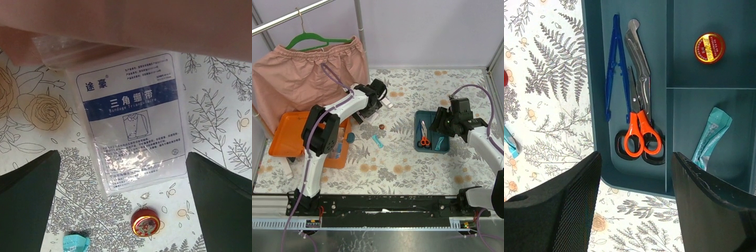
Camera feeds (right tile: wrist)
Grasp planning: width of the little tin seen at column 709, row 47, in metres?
0.025 m

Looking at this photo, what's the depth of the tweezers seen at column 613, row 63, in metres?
It's about 0.233 m away.

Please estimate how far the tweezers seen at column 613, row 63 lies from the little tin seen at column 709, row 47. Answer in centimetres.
Approximately 9.5 cm.

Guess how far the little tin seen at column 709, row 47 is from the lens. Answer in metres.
The depth is 0.192 m.

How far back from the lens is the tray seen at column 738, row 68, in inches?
It's about 7.6 in away.

